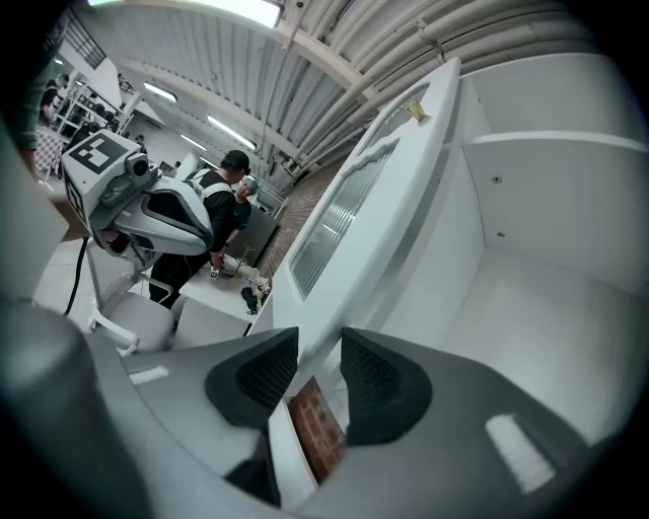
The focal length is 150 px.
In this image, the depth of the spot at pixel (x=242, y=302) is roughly 3.9 feet.
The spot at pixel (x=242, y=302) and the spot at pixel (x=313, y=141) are 6.6 feet apart.
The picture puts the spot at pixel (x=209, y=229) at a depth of 0.4 feet.
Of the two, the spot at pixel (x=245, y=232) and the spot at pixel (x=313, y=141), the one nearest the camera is the spot at pixel (x=313, y=141).
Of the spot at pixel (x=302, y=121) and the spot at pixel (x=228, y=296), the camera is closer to the spot at pixel (x=228, y=296).
